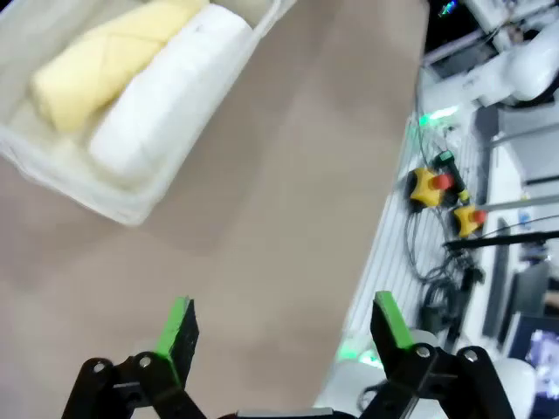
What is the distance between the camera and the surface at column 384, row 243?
70.9 centimeters

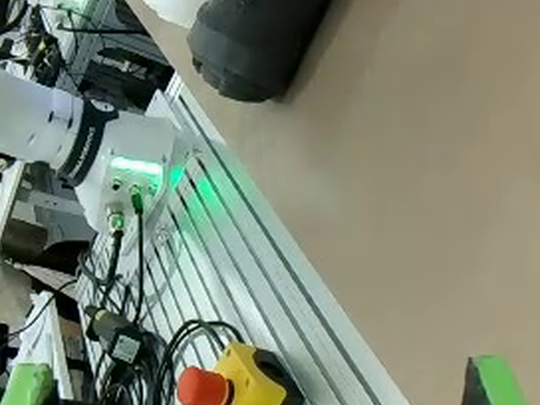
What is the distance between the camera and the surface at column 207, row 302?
85.3 centimeters

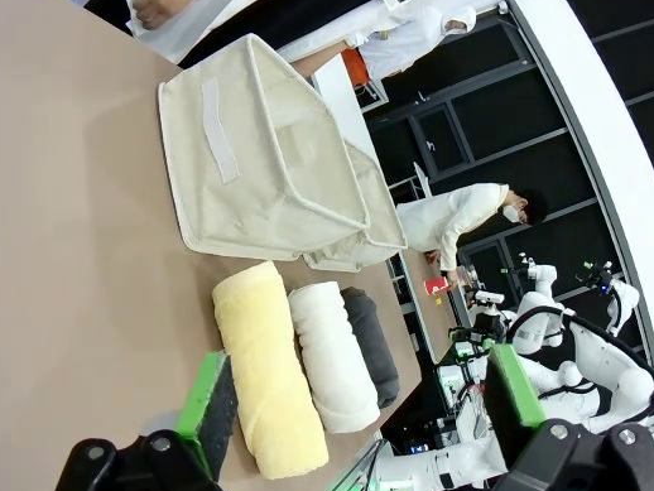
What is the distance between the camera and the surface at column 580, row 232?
409.9 centimeters

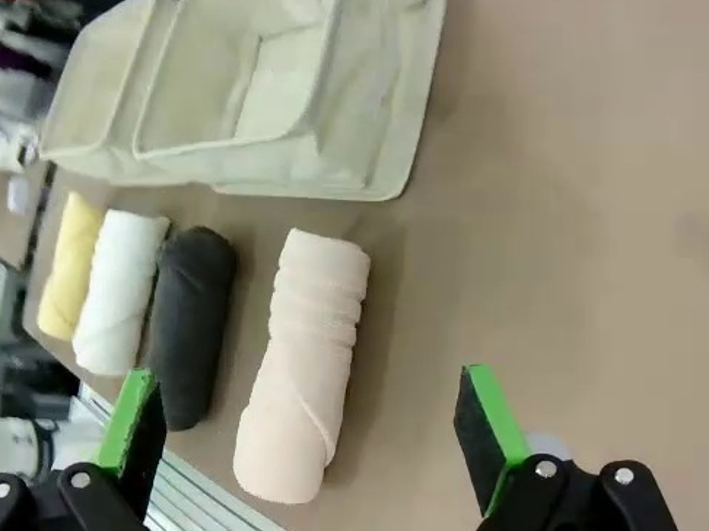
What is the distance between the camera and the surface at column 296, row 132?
35.7 centimeters

